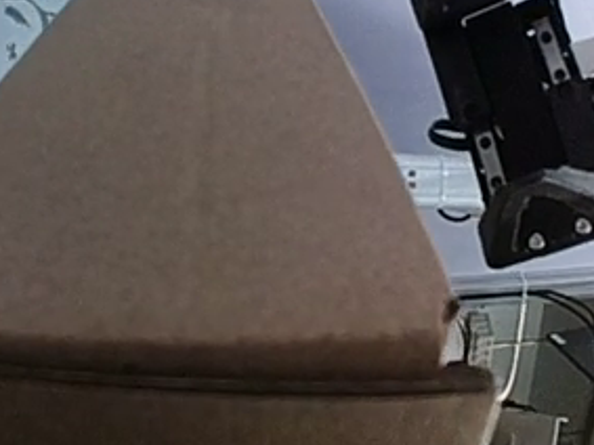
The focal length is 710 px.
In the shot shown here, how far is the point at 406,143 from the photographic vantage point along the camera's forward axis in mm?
800

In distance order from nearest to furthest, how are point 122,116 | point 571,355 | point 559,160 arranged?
point 122,116 < point 559,160 < point 571,355

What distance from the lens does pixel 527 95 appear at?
32.1cm

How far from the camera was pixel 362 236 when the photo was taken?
60mm

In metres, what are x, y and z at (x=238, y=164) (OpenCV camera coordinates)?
(-0.006, -0.006, 0.070)

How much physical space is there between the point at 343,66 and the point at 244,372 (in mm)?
60

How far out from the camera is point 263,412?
0.163 ft

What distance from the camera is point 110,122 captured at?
0.255 feet

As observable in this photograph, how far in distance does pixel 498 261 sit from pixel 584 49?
0.118 meters

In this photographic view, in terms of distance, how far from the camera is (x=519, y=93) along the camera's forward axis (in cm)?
32.2

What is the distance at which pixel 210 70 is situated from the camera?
3.68 inches

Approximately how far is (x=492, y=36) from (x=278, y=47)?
0.808 feet

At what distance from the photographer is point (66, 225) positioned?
5.9cm

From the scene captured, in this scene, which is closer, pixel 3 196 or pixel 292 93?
pixel 3 196

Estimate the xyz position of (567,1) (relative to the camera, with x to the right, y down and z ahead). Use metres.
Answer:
(0.308, -0.230, 0.733)

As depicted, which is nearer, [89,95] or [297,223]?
[297,223]

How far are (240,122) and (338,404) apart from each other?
39mm

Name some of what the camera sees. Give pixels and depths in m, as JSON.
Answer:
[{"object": "box", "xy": [187, 217], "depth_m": 0.062}]
